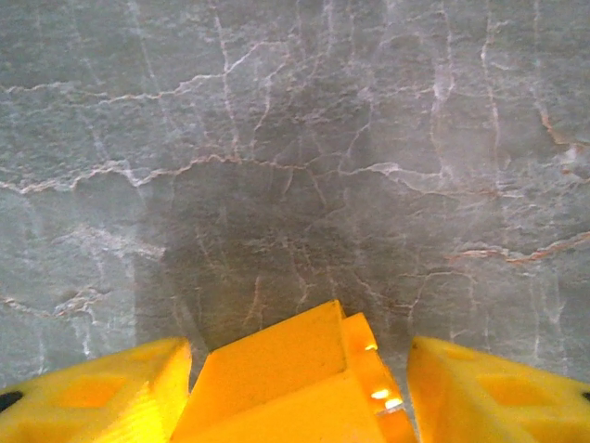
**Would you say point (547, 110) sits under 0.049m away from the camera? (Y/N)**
N.

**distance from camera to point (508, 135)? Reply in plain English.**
The camera sees point (508, 135) at a depth of 0.084m.

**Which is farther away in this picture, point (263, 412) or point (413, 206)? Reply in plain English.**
From the camera's viewpoint, the farther of point (263, 412) and point (413, 206) is point (413, 206).

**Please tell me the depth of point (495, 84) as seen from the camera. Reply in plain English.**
From where the picture was taken, point (495, 84) is about 0.082m away.

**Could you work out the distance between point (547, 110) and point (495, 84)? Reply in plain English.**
Measured in 3D, the distance from point (547, 110) to point (495, 84) is 0.014m.

